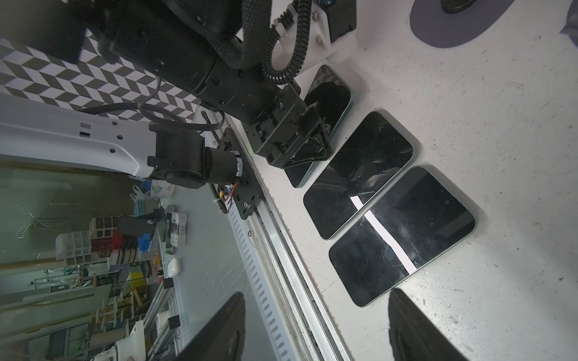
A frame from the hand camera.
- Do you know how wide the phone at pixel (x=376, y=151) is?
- 67 mm
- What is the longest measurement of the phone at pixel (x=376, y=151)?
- 143 mm
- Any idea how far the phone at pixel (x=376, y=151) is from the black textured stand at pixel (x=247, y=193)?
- 246 mm
